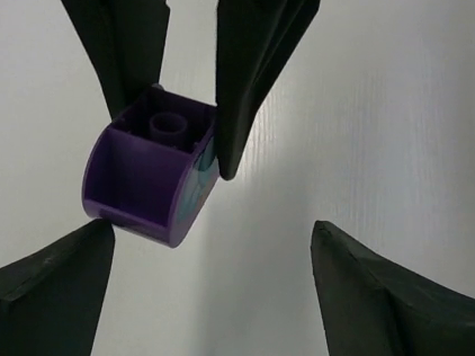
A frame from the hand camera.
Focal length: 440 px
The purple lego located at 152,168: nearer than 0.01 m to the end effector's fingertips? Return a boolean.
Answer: false
